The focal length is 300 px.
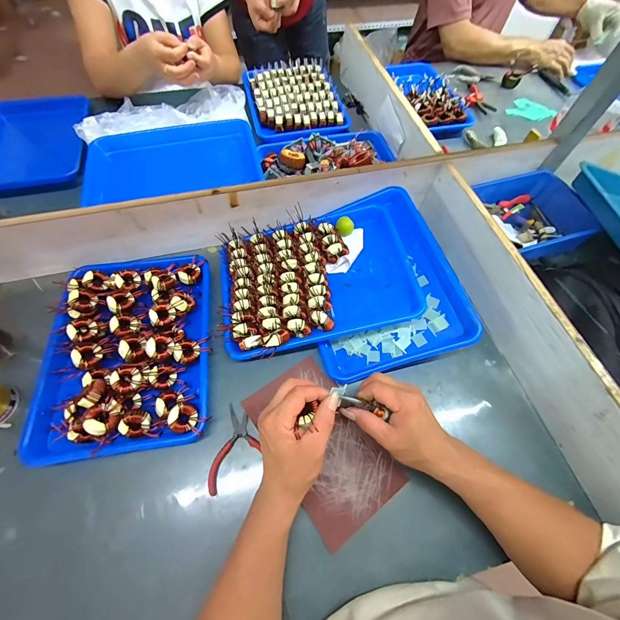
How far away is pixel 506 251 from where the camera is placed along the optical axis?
1.542 feet

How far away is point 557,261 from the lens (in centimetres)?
64.6

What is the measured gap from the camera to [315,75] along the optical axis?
2.941 ft

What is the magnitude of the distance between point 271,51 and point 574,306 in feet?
4.873

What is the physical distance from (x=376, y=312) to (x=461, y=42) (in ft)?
3.765

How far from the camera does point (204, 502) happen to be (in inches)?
15.87

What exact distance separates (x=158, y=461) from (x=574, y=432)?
58.4cm

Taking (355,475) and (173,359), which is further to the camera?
(173,359)

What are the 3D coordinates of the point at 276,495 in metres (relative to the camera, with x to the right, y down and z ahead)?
(-0.036, 0.199, 0.320)

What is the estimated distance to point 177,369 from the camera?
1.547 ft

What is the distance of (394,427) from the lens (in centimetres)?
36.1

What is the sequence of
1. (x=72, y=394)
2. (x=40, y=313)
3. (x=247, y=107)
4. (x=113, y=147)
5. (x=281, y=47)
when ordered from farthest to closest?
(x=281, y=47)
(x=247, y=107)
(x=113, y=147)
(x=40, y=313)
(x=72, y=394)

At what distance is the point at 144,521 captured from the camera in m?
0.391

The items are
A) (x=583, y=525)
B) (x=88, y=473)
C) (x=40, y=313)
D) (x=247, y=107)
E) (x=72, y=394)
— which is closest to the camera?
(x=583, y=525)

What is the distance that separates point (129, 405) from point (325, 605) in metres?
0.365

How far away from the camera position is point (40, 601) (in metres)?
0.356

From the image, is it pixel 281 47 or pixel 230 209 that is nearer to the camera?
pixel 230 209

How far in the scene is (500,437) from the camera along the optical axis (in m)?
0.460

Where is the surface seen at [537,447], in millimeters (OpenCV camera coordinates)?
(346, 210, 453)

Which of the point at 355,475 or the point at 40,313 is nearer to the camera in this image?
the point at 355,475

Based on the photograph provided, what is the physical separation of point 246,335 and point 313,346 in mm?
112

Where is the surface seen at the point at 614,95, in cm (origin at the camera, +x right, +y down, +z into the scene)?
(55.0, -38.9, 53.9)

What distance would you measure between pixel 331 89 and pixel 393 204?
1.708ft
